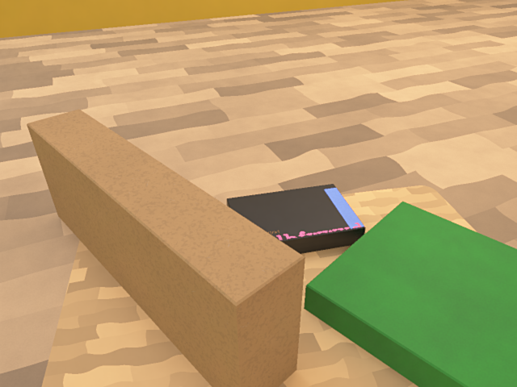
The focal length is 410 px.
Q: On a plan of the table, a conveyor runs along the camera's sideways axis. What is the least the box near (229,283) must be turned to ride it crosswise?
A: About 43°.
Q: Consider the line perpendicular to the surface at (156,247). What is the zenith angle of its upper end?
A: About 90°.
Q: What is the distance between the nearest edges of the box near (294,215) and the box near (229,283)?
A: About 1.2 in.
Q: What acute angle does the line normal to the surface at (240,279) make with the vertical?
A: About 0°.
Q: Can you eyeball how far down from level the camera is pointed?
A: About 34°.
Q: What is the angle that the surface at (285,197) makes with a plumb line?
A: About 90°.
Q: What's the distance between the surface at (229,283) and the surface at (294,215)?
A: About 5.8 in.
